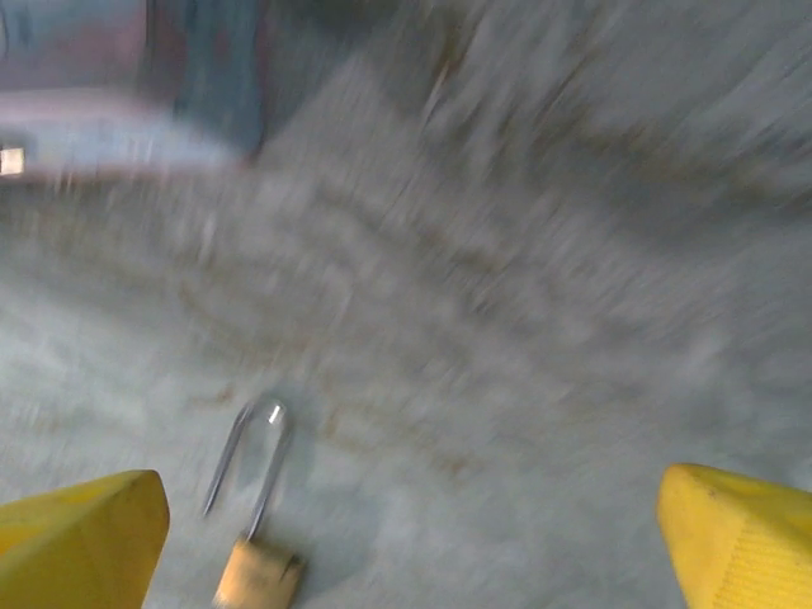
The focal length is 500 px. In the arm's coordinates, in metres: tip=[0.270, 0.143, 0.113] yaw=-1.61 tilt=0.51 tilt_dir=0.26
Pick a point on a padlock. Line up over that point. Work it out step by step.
Padlock: at (263, 574)
Spot straight below the gripper: (454, 406)
Gap right in the image ~ -0.076 m
Gap up in the image ~ -0.064 m
Image right, in the arm's axes = (cos(yaw), sin(yaw)) = (cos(-1.61), sin(-1.61)) = (-0.039, -0.999)
Image up, in the arm's axes = (-sin(yaw), cos(yaw)) = (0.999, -0.039)
Move = gap right * image right + gap up * image up = -0.076 * (-0.039, -0.999) + (-0.064) * (0.999, -0.039) = (-0.061, 0.078) m
New position = tip + move = (0.270, 0.143) + (-0.061, 0.078) = (0.209, 0.221) m
Length of the move = sqrt((-0.061)**2 + 0.078**2) = 0.099 m
Lined up to begin with (within 0.02 m)? 0.099 >= 0.02, so no
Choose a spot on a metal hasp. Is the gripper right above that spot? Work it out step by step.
Metal hasp: at (277, 412)
Spot straight below the gripper: (454, 406)
Gap right in the image ~ -0.073 m
Gap up in the image ~ -0.003 m
Image right, in the arm's axes = (cos(yaw), sin(yaw)) = (cos(-1.61), sin(-1.61)) = (-0.039, -0.999)
Image up, in the arm's axes = (-sin(yaw), cos(yaw)) = (0.999, -0.039)
Move = gap right * image right + gap up * image up = -0.073 * (-0.039, -0.999) + (-0.003) * (0.999, -0.039) = (0.000, 0.073) m
New position = tip + move = (0.270, 0.143) + (0.000, 0.073) = (0.270, 0.216) m
Length of the move = sqrt(0.000**2 + 0.073**2) = 0.073 m
Lined up (within 0.02 m)? 0.073 >= 0.02, so no
